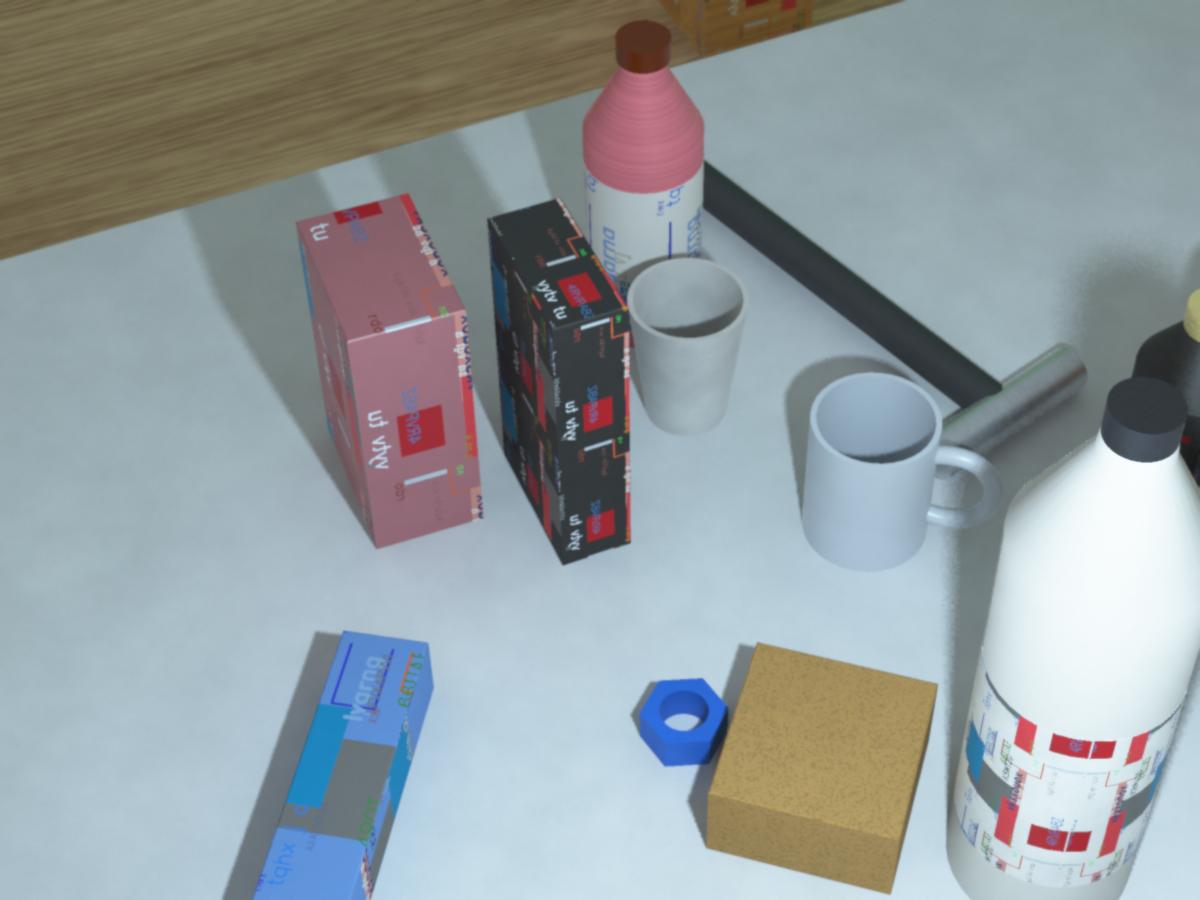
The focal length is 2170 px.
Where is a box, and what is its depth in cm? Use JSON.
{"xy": [562, 378], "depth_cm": 106.5}
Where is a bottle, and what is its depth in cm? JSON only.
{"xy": [642, 161], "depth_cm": 117.8}
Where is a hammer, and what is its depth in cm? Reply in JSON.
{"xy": [901, 331], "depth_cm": 125.3}
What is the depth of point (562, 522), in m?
1.143
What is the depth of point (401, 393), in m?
1.101
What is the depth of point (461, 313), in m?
1.076
